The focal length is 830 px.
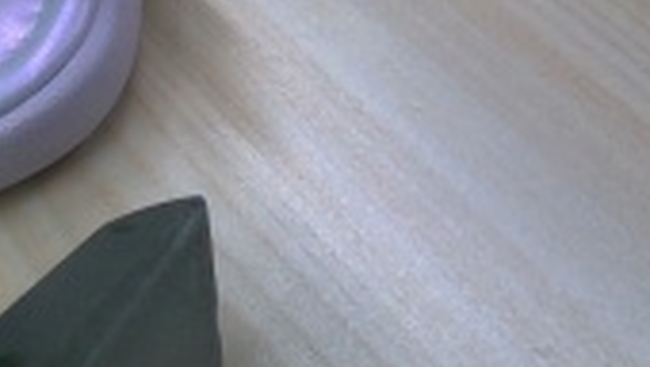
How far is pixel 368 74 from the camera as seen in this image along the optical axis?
0.124 m

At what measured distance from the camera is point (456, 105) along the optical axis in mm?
119

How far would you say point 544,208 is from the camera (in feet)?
0.358

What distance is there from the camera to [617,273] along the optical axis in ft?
0.337

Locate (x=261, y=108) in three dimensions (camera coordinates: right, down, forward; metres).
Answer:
(-0.009, -0.011, 0.124)

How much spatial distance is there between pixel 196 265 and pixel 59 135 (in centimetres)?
3.9

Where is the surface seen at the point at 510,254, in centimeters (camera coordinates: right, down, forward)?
(2.4, 0.9, 10.7)

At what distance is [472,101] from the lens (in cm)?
11.9

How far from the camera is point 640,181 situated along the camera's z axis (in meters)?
0.109

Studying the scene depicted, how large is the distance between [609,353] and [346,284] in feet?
0.113

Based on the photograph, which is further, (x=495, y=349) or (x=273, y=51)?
(x=273, y=51)

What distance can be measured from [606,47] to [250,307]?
2.52 inches

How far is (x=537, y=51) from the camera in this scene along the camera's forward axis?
0.122 meters

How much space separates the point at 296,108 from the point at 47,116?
3.3 cm

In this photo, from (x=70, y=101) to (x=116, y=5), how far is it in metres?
0.016

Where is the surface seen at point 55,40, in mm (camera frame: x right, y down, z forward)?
(-34, -19, 115)

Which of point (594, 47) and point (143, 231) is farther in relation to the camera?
point (594, 47)

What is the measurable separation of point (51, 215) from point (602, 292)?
75 millimetres

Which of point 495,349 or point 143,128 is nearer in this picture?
point 495,349

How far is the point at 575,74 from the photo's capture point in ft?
0.390

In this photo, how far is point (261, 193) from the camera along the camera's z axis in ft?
0.385
